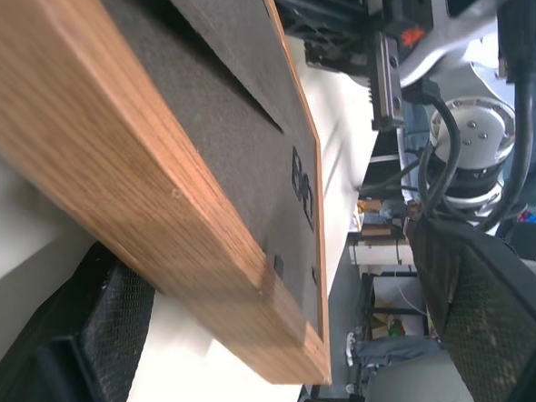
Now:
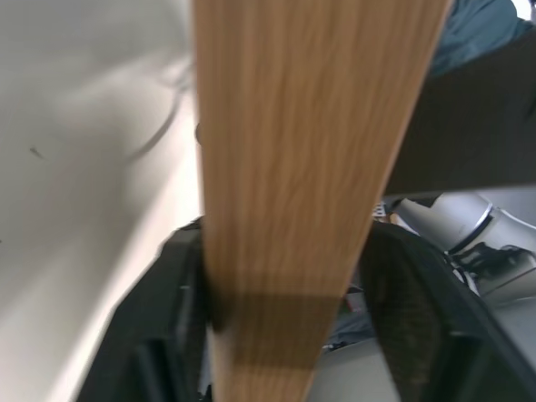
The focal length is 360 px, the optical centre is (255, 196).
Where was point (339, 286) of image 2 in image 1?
moved
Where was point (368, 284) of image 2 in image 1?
on the gripper
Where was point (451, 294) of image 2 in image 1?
on the gripper
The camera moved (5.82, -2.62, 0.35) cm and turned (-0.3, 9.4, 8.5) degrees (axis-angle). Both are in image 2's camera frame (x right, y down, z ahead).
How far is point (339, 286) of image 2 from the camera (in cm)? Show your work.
In image 1: it moved, so can't triangulate
Estimated depth ≈ 7.6 cm
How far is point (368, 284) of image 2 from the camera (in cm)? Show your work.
In image 1: it moves with the camera, so can't triangulate
Estimated depth ≈ 8.6 cm
